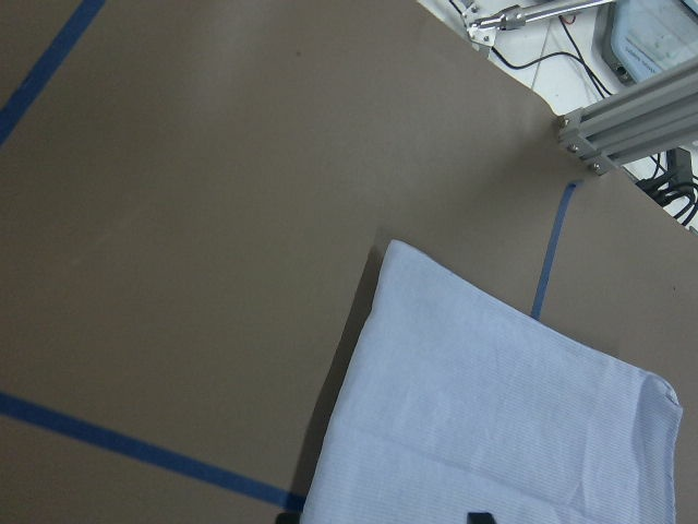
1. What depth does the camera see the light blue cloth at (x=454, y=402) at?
379 mm
